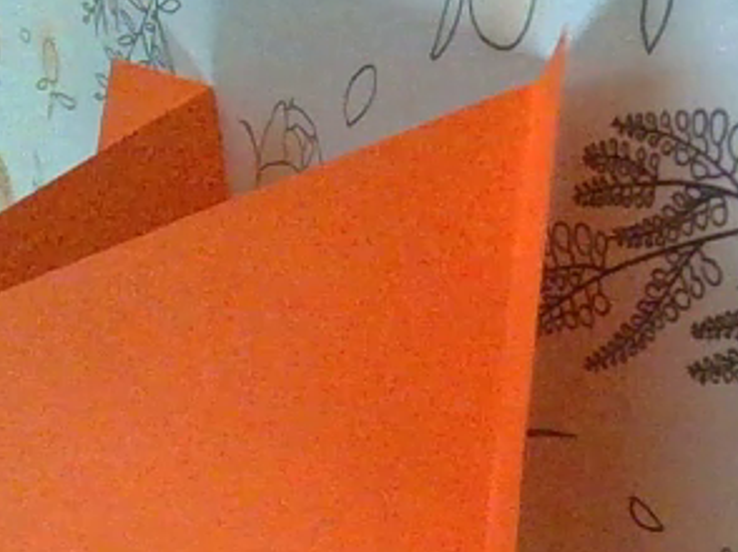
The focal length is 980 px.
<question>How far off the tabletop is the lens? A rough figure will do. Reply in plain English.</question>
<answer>The camera is at 0.06 meters.</answer>
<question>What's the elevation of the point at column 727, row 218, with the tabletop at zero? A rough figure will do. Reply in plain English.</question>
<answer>Its height is 0.00 meters.</answer>
